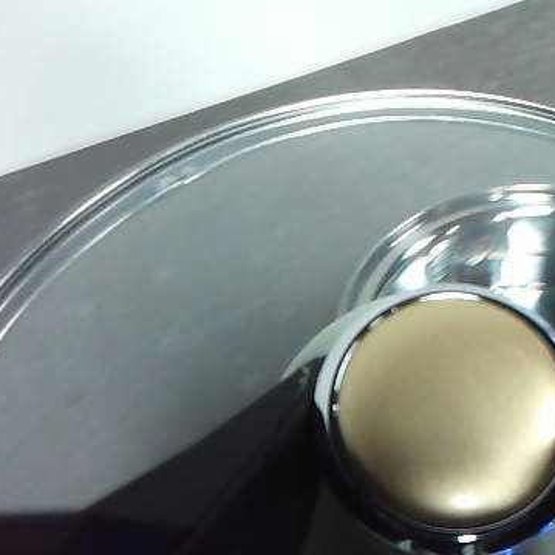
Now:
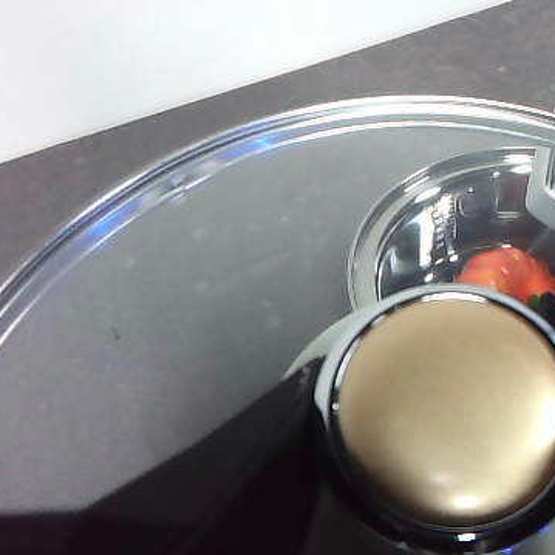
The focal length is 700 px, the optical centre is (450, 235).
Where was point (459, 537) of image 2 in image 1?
moved
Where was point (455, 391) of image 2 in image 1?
moved
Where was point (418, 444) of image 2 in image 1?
moved
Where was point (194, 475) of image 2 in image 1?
on the gripper
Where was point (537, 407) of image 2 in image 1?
moved
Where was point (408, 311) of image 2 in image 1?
moved
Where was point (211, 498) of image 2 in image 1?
on the gripper
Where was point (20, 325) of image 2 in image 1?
out of view
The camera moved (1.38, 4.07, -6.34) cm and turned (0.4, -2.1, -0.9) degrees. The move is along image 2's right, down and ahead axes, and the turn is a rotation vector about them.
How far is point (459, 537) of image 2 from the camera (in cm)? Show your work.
Match in image 1: it moved, so can't triangulate
Depth by eye ≈ 9.6 cm
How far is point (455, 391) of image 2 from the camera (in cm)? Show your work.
Match in image 1: it moved, so can't triangulate
Depth by eye ≈ 10.6 cm
